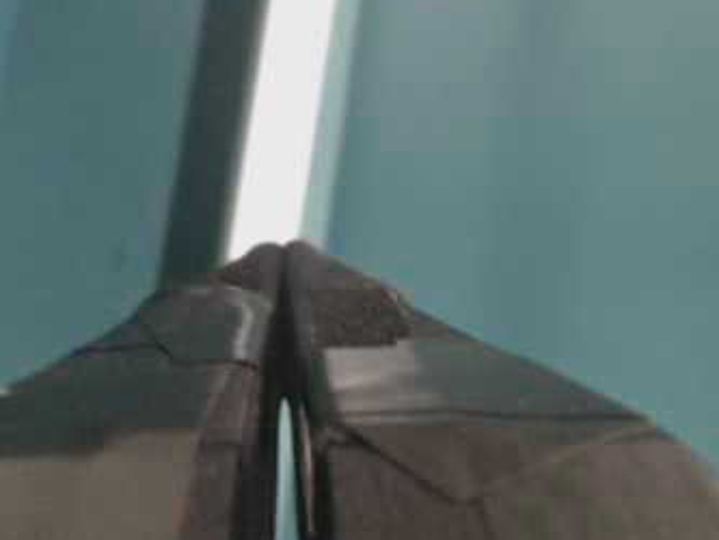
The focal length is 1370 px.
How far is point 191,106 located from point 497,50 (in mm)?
87

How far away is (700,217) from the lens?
0.384 m

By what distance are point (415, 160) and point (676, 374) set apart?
0.091m

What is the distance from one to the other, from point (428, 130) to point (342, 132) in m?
0.024

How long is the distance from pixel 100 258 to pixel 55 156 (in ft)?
0.097

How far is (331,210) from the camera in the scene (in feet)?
1.208

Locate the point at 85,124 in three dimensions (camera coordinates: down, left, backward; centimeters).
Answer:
(-3.9, 7.3, -36.0)

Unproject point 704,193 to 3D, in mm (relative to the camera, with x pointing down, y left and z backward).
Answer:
(-21, -96, -386)

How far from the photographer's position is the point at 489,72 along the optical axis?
14.98 inches

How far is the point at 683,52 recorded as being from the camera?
0.391 metres

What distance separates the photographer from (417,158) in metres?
0.374

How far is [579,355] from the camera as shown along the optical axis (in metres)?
0.374

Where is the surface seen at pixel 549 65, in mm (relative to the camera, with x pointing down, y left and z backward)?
(-57, -53, -383)

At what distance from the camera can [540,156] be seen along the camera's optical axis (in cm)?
37.9

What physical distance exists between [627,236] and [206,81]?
122mm

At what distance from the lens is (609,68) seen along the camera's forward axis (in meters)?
0.386

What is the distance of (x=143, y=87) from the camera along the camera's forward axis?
0.364m

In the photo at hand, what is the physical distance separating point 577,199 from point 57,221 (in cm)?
14.1
